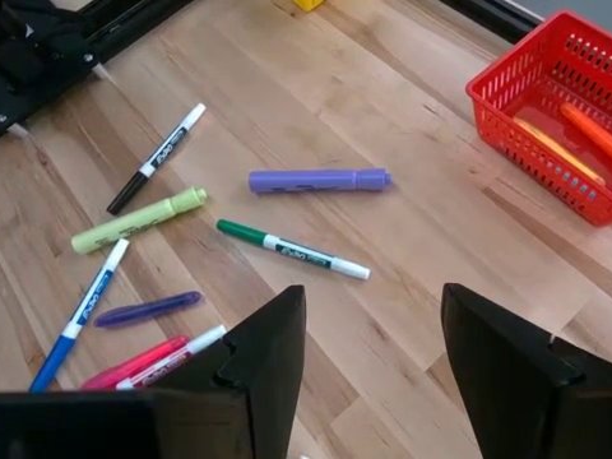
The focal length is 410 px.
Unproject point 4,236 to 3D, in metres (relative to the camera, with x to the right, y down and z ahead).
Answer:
(-0.290, 0.007, 0.418)

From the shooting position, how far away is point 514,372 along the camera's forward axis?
0.068 metres

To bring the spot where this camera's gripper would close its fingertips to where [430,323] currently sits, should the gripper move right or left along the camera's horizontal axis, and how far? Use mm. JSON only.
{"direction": "right", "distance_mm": 73}

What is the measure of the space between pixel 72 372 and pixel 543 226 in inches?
15.53

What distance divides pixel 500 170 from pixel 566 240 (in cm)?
7.6

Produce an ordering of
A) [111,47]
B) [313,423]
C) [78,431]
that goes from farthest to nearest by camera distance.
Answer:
[111,47], [313,423], [78,431]

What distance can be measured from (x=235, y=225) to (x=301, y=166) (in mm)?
80

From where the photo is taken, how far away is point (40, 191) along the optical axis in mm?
430

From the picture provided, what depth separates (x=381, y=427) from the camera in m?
0.280

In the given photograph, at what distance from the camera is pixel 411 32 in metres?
0.410

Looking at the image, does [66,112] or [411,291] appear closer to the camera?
[411,291]

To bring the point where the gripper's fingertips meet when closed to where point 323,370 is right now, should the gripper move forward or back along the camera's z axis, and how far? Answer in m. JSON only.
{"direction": "forward", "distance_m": 0.196}

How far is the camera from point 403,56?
400 millimetres

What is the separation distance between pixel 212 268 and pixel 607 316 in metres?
0.304

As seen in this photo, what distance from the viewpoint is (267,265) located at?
0.346 meters

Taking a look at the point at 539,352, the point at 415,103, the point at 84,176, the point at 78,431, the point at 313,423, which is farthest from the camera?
the point at 84,176

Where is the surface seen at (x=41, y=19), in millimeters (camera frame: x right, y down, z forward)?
(-282, -225, 461)

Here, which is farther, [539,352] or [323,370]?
[323,370]

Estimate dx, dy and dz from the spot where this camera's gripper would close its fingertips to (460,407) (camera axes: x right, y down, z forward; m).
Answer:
(0.087, 0.103, 0.166)

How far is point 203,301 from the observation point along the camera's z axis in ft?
1.134

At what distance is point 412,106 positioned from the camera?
376mm

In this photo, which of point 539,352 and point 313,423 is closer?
point 539,352

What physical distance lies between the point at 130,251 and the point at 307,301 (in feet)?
0.558

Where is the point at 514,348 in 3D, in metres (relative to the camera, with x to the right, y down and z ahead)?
(0.035, 0.020, 0.067)

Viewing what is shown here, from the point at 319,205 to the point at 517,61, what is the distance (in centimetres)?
19.8

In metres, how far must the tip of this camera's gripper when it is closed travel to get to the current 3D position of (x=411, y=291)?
0.215

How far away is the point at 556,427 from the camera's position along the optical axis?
5.7 centimetres
